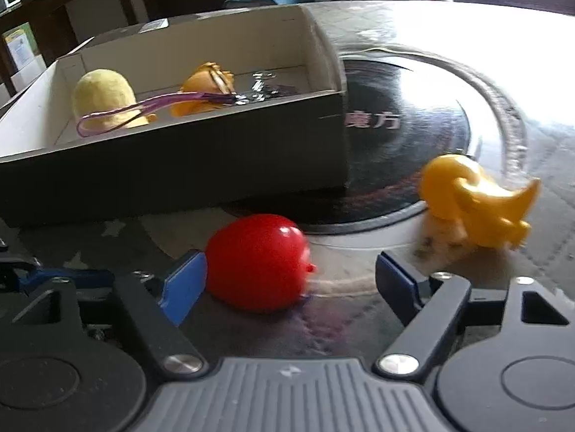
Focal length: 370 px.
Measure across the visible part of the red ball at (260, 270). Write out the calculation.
Actual size ≈ 5.0 cm
Edge pixels: (258, 214), (262, 312)
Size in the image = √((262 - 258)² + (312 - 214)²) = 98 px
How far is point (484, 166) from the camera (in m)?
0.23
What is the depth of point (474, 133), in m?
0.26
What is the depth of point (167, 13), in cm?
236.0
